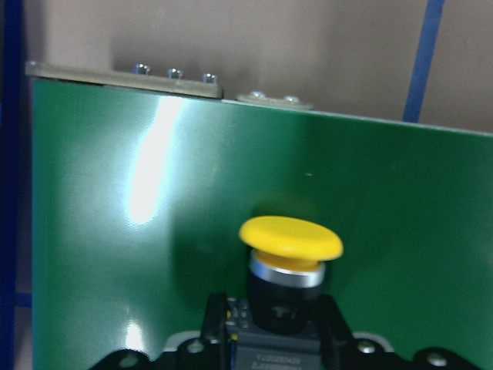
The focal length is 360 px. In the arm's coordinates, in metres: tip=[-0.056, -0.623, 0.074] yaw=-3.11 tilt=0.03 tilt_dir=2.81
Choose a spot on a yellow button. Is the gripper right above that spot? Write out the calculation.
Yellow button: pixel (278, 235)
Spot straight below the gripper: (276, 314)
Offset right in the image ≈ -0.001 m
Offset up in the image ≈ 0.041 m
Image right, in the arm's axes = (cos(yaw), sin(yaw)) = (cos(-3.11), sin(-3.11)) = (-1.000, -0.032)
Image up, in the arm's axes = (-sin(yaw), cos(yaw)) = (0.032, -1.000)
Move = offset right × image right + offset up × image up = -0.001 × (-1.000, -0.032) + 0.041 × (0.032, -1.000) = (0.002, -0.041) m
Target = tip + move = (-0.056, -0.623) + (0.002, -0.041) = (-0.054, -0.664) m
Distance to move = √(0.002² + (-0.041)²) = 0.041 m
Lined up (within 0.02 m)? 0.041 ≥ 0.02, so no
